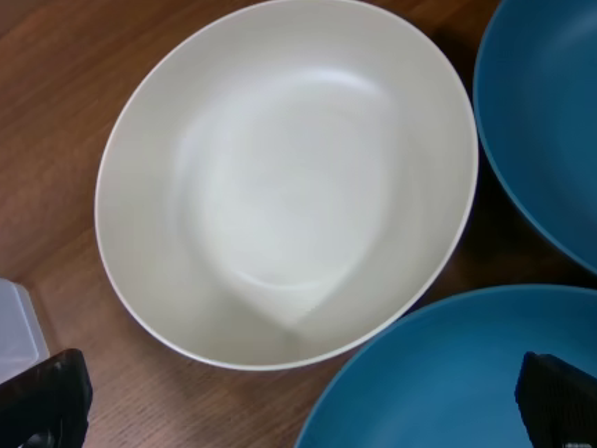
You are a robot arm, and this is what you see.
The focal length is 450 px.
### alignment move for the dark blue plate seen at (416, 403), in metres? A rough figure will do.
0.05 metres to the right and 0.10 metres down.

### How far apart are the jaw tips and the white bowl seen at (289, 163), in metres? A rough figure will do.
0.19 metres.

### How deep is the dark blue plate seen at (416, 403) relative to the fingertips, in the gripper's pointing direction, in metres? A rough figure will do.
0.08 metres.

